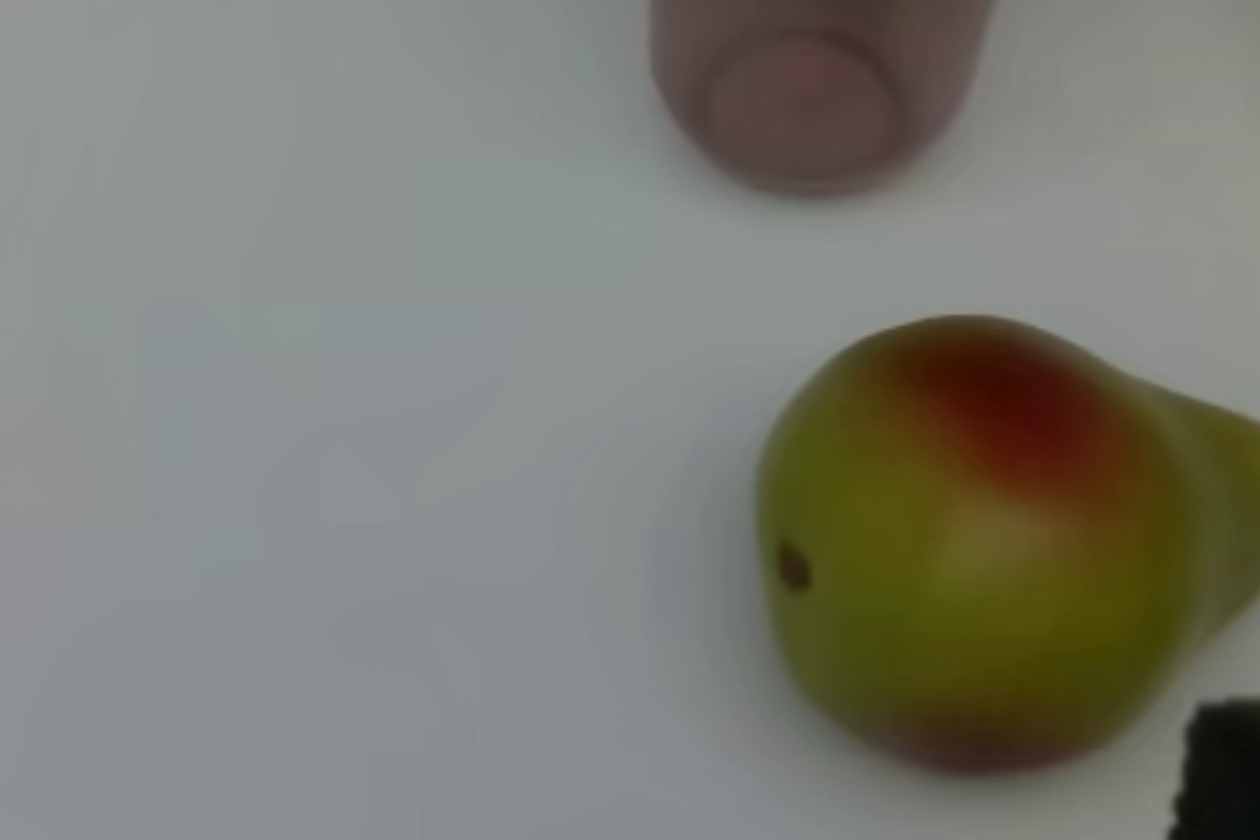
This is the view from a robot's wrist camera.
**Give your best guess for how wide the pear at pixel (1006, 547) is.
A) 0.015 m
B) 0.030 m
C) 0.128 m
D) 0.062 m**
D

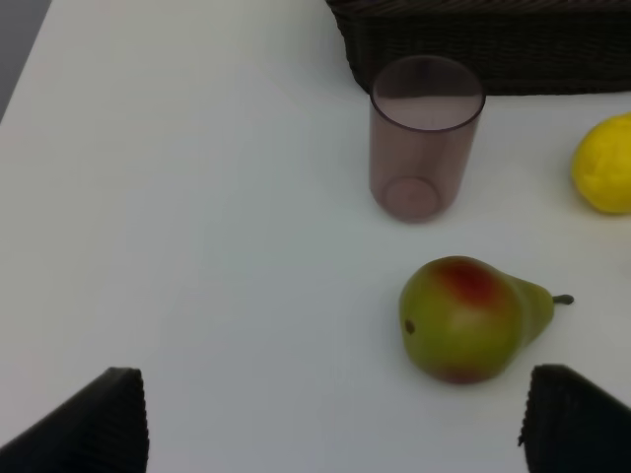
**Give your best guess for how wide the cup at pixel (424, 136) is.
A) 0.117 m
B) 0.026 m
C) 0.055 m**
C

